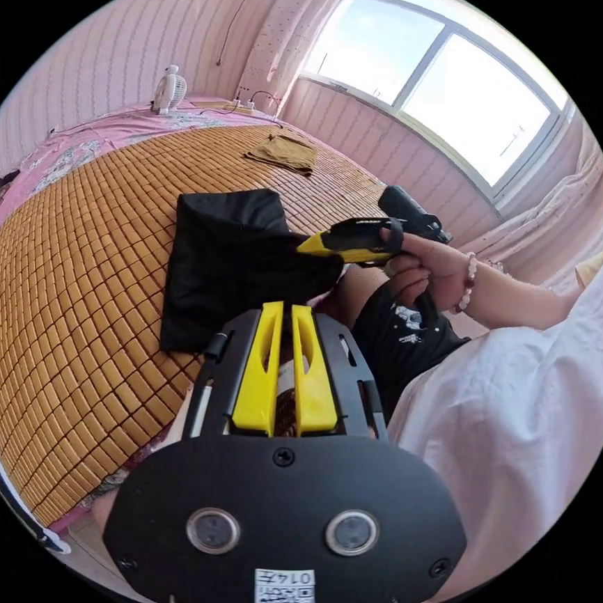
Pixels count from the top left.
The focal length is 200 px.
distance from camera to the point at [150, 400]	17 centimeters.
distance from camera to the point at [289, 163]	55 centimeters.
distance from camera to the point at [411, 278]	18 centimeters.
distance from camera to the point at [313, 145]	79 centimeters.
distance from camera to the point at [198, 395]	6 centimeters.
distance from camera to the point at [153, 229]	28 centimeters.
